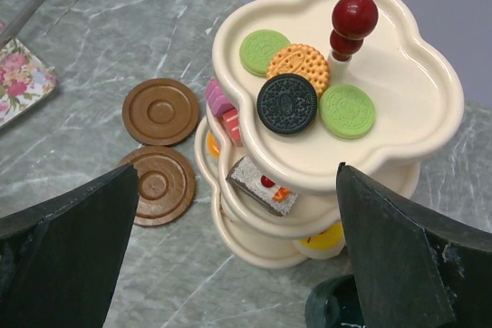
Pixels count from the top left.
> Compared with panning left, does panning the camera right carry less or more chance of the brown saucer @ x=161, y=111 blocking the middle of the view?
less
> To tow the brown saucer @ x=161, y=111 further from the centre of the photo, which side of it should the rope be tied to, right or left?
left
